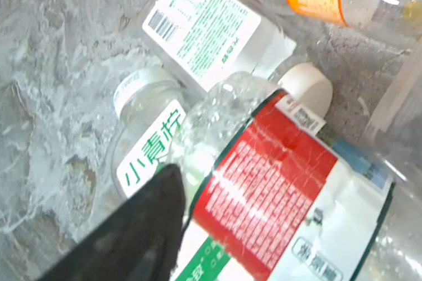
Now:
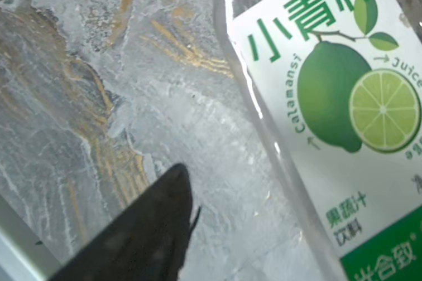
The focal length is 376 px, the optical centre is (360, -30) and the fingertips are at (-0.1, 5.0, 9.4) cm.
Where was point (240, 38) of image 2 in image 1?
[122, 176]
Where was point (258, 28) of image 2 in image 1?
[130, 167]
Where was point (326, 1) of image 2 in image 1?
[161, 139]
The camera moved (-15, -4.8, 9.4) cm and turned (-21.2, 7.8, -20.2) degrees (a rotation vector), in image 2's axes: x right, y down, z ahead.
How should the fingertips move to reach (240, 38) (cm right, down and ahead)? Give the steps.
In image 1: (122, 176)
Lens distortion: small
Without the rotation = (122, 176) rotated by (21.2, -7.8, 20.2) degrees = (34, -67)
Parallax in x = 34 − 240 = -206 px
Pixels from centre = 34 − 360 = -326 px
Depth = (focal length × move right − pixels from centre × move ahead) / parallax = (376 × (-15) − (-326) × 9.4) / (-206) = (-5640 − (-3064.4)) / (-206) = -2575.6 / (-206) = 12.5 cm
Right of the camera ≈ -4.0 cm
Down from the camera ≈ 2.1 cm
From the fingertips = (right, down, depth) − fingertips = (-4.0, 2.1, 12.5) − (-0.1, 5.0, 9.4) = (-3.9, -2.9, 3.1) cm
Between the fingers? no
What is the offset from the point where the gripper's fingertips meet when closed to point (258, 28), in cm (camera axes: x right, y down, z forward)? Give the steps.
In image 1: (130, 167)
Lens distortion: small
Without the rotation = (130, 167) rotated by (21.2, -7.8, 20.2) degrees = (43, -72)
Parallax in x = 43 − 258 = -215 px
Pixels from centre = 43 − 360 = -317 px
Depth = (focal length × move right − pixels from centre × move ahead) / parallax = (376 × (-15) − (-317) × 9.4) / (-215) = (-5640 − (-2979.8)) / (-215) = -2660.2 / (-215) = 12.4 cm
Right of the camera = (x − centre x) × depth / focal length = (258 − 360) × 12.4 / 376 = -3.4 cm
Down from the camera = (y − centre y) × depth / focal length = (28 − (-30)) × 12.4 / 376 = 1.9 cm
From the fingertips = (right, down, depth) − fingertips = (-3.4, 1.9, 12.4) − (-0.1, 5.0, 9.4) = (-3.3, -3.1, 3.0) cm
Between the fingers? no
